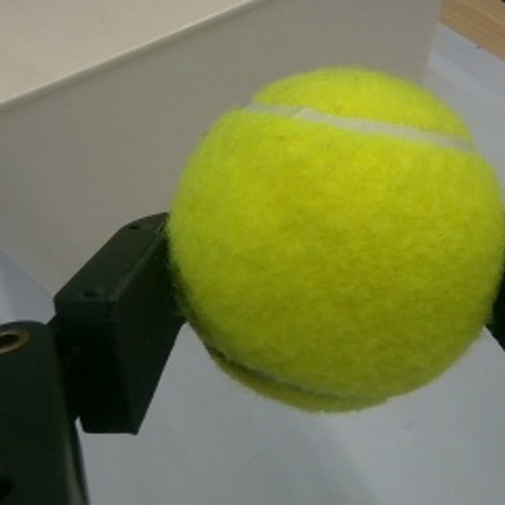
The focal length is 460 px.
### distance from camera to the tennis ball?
7.1 cm

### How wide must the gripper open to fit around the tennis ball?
6.1 cm

